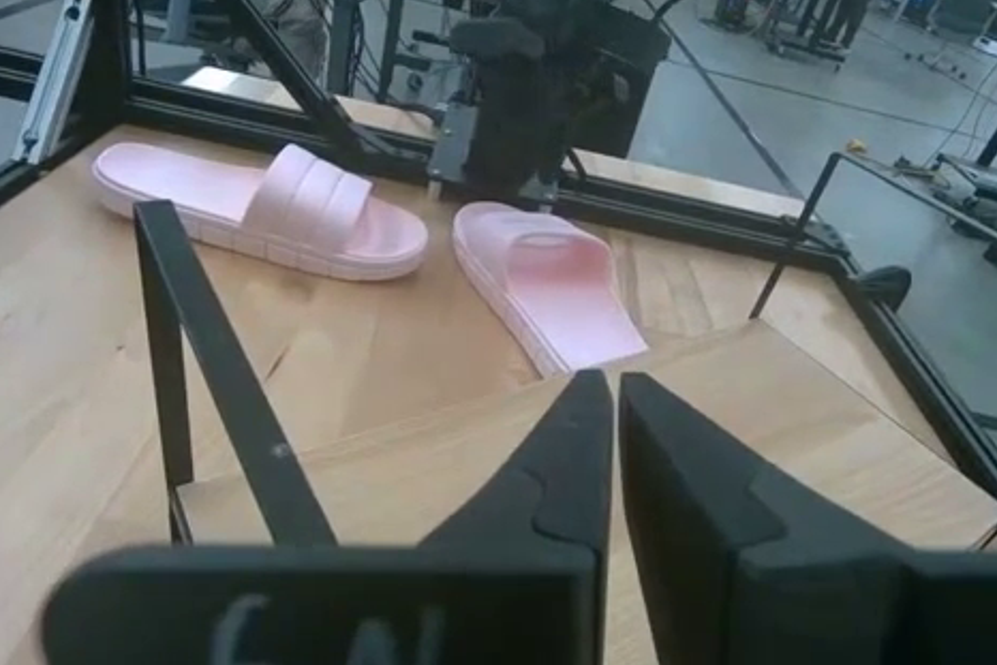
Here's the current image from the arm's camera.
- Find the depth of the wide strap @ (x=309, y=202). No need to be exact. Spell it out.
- forty-eight centimetres
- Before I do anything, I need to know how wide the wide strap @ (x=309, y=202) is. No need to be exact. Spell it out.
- seven centimetres
